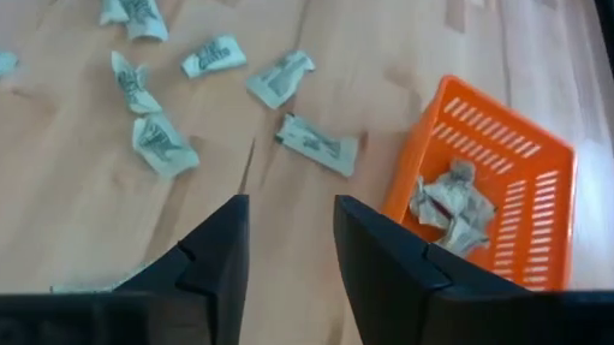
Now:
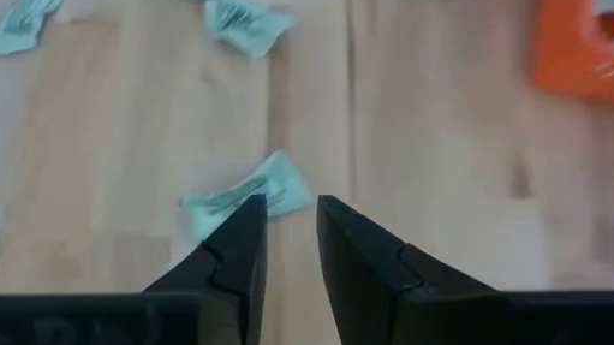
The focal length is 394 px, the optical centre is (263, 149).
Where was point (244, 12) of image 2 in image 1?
[165, 137]
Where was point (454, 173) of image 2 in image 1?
[288, 321]
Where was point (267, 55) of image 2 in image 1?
[172, 179]
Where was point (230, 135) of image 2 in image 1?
[117, 238]
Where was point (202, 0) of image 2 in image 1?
[135, 114]
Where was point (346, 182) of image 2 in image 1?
hidden
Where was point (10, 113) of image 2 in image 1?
out of view
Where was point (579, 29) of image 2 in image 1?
hidden
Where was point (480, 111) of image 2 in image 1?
[322, 273]
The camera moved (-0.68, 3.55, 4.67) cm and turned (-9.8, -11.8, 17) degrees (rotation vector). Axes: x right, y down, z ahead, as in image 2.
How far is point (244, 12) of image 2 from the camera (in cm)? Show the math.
In image 1: (165, 137)
Lens distortion: small
With the camera's turn undone = (165, 137) rotated by (9.8, 11.8, -17) degrees = (237, 88)
Disparity in y = 88 - 12 = 76 px
Pixels from centre = 88 - 149 = -61 px
Depth = (focal length · move down - pixels from centre · move ahead) / disparity = (394 · 3.55 - (-61) · 4.67) / 76 = (1398.7 - (-284.87)) / 76 = 1683.57 / 76 = 22.2 cm
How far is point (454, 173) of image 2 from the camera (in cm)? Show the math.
In image 1: (288, 321)
Lens distortion: small
With the camera's turn undone = (288, 321) rotated by (9.8, 11.8, -17) degrees = (407, 226)
Disparity in y = 226 - 173 = 53 px
Pixels from centre = 226 - 149 = 77 px
Depth = (focal length · move down - pixels from centre · move ahead) / disparity = (394 · 3.55 - 77 · 4.67) / 53 = (1398.7 - 359.59) / 53 = 1039.11 / 53 = 19.6 cm
